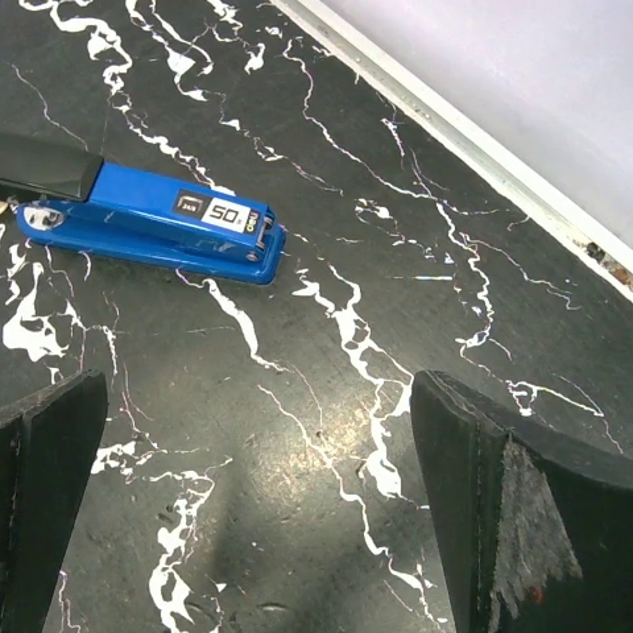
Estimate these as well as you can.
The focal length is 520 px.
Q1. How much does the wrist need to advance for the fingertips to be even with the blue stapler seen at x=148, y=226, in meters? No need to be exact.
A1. 0.11m from the fingertips.

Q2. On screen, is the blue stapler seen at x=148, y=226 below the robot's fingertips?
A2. No.

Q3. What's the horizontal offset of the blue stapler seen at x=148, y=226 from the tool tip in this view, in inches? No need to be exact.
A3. From here, 2in left.

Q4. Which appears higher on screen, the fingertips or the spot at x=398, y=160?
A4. The spot at x=398, y=160 is higher in the photo.

